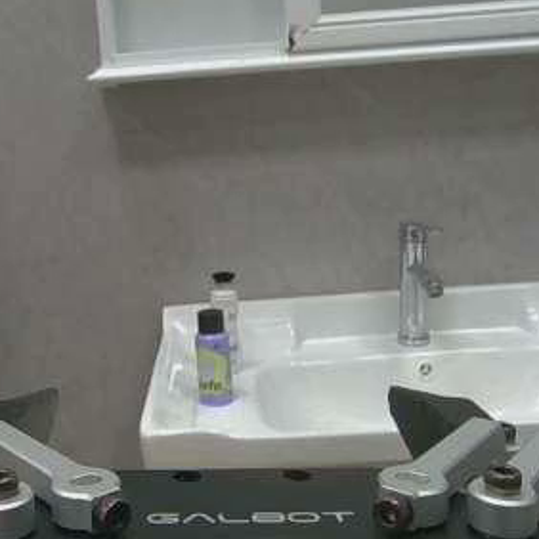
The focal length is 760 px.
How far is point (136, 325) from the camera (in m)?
1.254
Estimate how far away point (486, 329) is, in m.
1.196
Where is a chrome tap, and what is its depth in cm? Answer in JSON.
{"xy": [419, 280], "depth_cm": 114.5}
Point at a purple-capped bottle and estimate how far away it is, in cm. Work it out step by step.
Pixel: (215, 383)
Edges: (211, 308), (216, 405)
Apparent size = √((216 - 211)² + (405 - 308)²) = 97 px
Physical size ≈ 12.6 cm
Distance from the camera = focal length · physical size / apparent size = 760 · 12.6 / 97 = 98.7 cm
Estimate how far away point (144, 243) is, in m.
1.234
